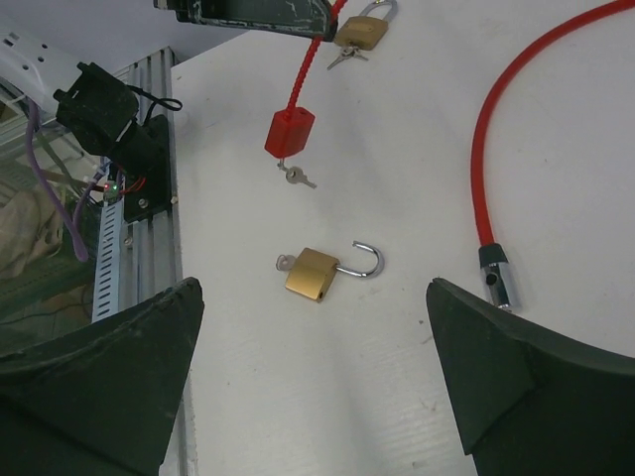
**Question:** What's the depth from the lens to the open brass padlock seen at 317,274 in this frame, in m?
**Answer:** 0.379 m

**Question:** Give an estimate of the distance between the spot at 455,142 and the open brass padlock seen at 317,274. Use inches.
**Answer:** 8.5 in

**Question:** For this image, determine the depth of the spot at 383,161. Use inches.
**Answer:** 17.5 in

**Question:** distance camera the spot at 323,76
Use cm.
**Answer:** 55.3 cm

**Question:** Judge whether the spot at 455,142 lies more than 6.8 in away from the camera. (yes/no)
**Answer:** yes

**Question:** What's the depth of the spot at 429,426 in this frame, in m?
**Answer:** 0.302 m

